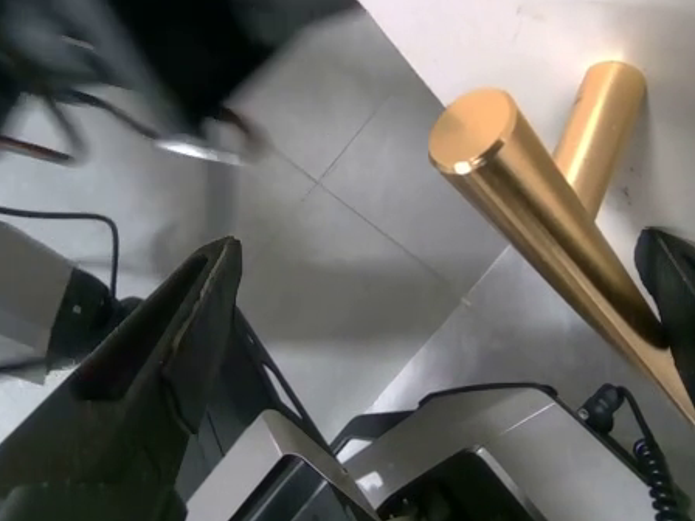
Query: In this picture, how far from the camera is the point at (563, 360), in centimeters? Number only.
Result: 77
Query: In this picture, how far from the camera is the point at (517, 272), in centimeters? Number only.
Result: 87
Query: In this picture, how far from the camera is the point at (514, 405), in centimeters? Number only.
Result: 71
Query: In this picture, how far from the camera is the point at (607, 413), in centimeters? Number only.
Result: 67
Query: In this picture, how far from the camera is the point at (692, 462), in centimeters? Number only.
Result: 59
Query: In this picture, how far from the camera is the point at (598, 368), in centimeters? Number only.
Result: 72
